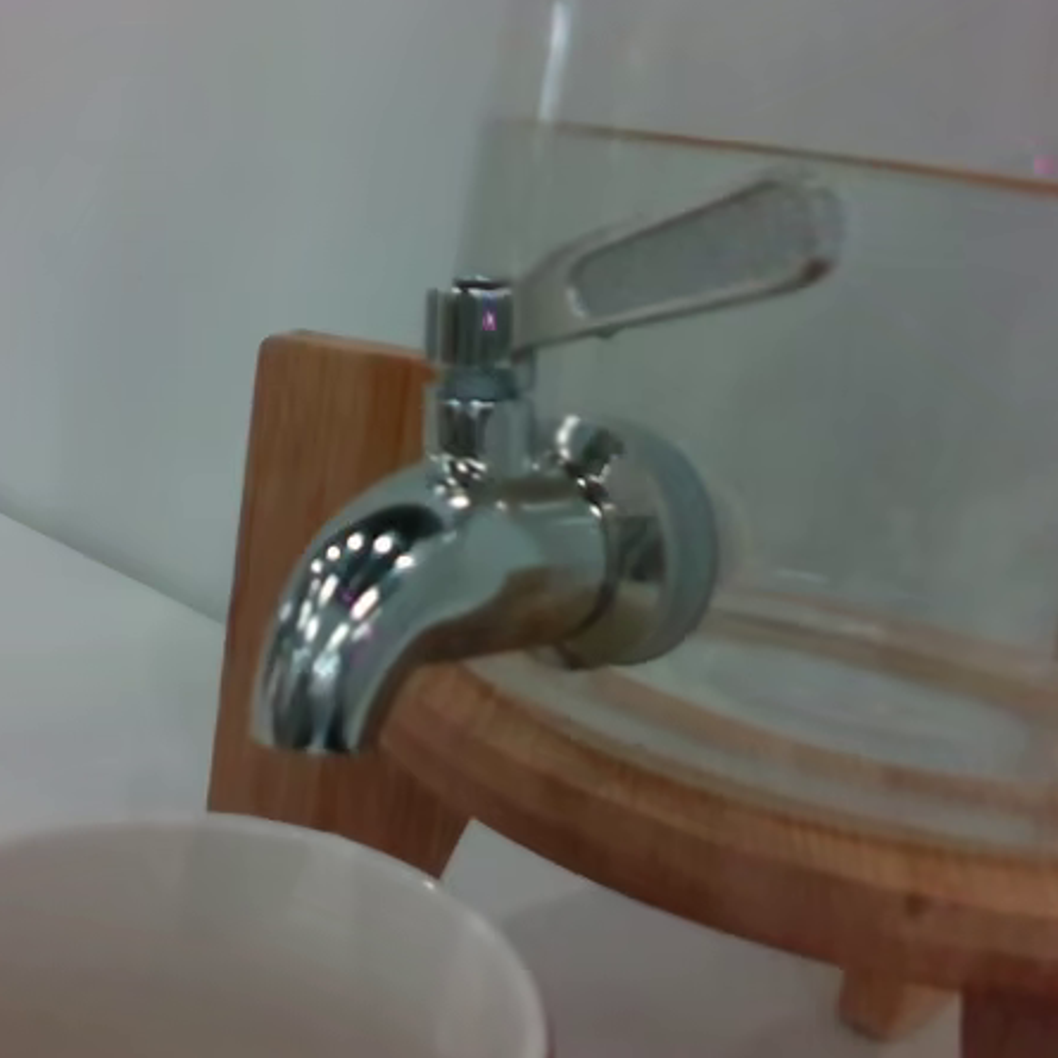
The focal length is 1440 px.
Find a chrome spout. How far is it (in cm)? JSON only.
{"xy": [462, 562], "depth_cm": 16.7}
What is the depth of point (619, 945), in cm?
36.2
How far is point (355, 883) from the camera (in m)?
0.19
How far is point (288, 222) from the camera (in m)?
0.49
